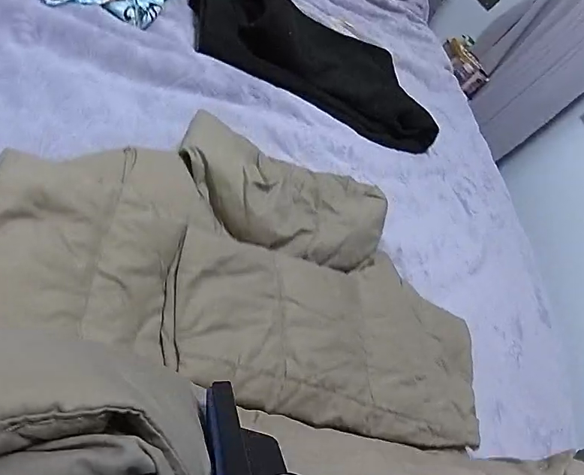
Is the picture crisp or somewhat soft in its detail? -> It is somewhat soft, with fine details slightly blurred.
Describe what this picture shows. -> A beige padded garment lies on a pale purple fuzzy blanket, with a black piece of clothing beyond it and a dark gripper part at the bottom edge.
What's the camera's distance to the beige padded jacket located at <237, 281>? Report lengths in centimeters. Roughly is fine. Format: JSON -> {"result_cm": 38}
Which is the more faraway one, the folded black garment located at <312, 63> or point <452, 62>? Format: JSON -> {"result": "point <452, 62>"}
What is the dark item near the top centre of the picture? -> It is a black piece of clothing or folded fabric.
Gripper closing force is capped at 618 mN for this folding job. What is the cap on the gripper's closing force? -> 618 mN
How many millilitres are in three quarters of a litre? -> Three quarters of a litre is 750 millilitres.
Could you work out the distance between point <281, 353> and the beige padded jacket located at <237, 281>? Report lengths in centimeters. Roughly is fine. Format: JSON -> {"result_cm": 7}
